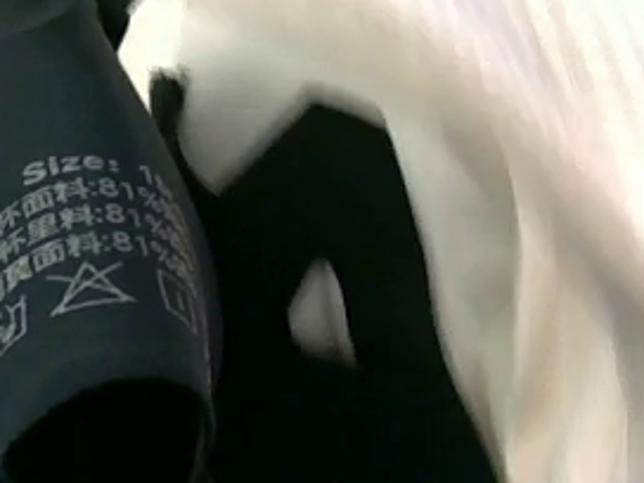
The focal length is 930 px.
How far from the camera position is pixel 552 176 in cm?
27.0

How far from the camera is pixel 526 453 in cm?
25.1

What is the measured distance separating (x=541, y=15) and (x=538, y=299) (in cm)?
8.6

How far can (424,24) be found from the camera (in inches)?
11.92

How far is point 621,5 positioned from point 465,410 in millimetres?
122

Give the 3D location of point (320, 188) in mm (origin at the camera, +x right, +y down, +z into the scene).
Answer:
(-1, -16, 289)

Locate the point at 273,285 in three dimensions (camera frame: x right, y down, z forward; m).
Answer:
(-0.014, 0.013, 0.272)

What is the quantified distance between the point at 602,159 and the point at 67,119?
0.192 meters

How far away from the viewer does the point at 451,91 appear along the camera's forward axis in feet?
0.947

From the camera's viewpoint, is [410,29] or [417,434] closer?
[417,434]

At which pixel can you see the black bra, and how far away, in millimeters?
[339, 384], 257 millimeters

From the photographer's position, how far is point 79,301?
92 mm

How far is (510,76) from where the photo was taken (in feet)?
0.942

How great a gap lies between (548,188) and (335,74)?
0.257 ft

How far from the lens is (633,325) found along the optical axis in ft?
0.832

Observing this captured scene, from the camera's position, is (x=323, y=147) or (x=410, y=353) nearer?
(x=410, y=353)

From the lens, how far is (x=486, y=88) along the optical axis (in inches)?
11.26

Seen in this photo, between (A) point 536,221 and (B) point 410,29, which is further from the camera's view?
(B) point 410,29
